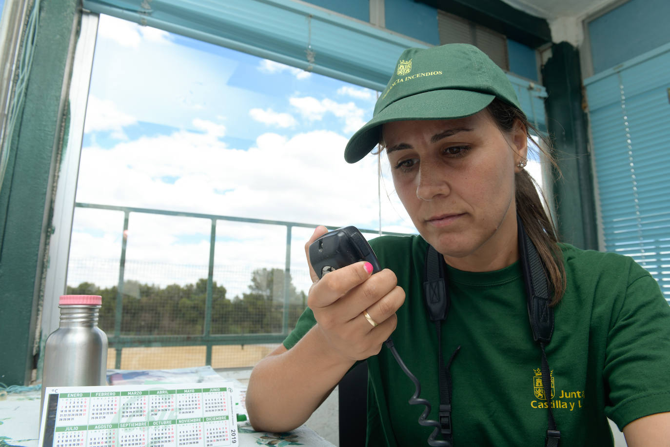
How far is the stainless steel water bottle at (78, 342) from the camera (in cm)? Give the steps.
Edges: (100, 296), (42, 402)
Physical span ≈ 23.2 cm
Apparent span = √((100 − 42)² + (402 − 296)²) = 121 px
Focal length ≈ 400 px
Distance = focal length × physical span ÷ apparent span = 400 × 23.2 ÷ 121 = 76.7 cm
